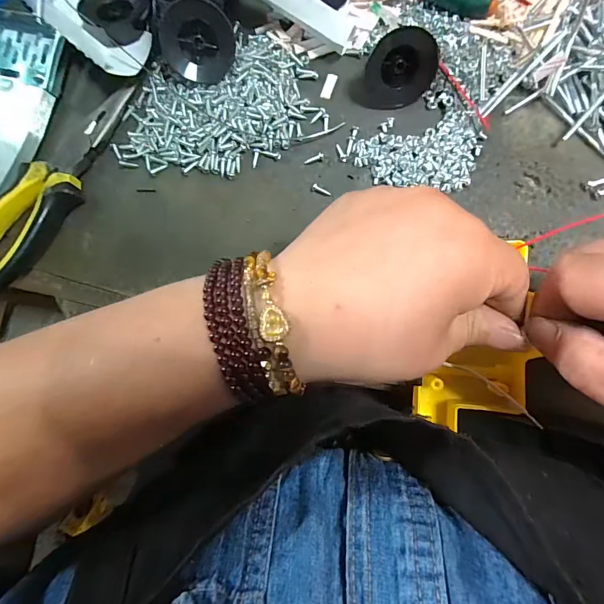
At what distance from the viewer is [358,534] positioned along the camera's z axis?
152mm

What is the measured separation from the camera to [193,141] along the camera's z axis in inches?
10.85

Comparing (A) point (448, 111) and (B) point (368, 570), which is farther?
(A) point (448, 111)

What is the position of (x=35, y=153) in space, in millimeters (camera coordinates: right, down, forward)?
(-202, -114, 287)

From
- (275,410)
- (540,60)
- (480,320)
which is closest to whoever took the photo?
(480,320)

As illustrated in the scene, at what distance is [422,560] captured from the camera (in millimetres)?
142

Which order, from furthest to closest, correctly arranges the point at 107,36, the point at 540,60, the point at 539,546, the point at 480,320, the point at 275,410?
1. the point at 107,36
2. the point at 540,60
3. the point at 275,410
4. the point at 480,320
5. the point at 539,546

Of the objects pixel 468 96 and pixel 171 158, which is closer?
pixel 468 96

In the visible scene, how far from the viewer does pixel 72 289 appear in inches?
10.99

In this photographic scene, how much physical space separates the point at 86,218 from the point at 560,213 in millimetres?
328

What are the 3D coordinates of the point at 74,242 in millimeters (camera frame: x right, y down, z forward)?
(-165, -44, 278)

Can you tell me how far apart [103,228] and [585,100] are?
344 mm

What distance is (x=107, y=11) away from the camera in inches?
10.83

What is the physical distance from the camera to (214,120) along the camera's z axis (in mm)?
271

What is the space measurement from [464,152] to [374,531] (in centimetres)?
22.9

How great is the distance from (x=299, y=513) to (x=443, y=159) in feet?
0.742

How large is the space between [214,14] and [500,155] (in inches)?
8.48

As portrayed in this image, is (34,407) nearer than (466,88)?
Yes

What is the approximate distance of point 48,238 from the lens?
0.275m

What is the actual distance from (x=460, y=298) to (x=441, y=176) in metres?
0.154

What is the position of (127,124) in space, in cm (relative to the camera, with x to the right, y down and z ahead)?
(-13.2, -13.6, 28.5)

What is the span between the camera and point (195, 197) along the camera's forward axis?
0.276m

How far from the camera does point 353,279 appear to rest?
13.1cm
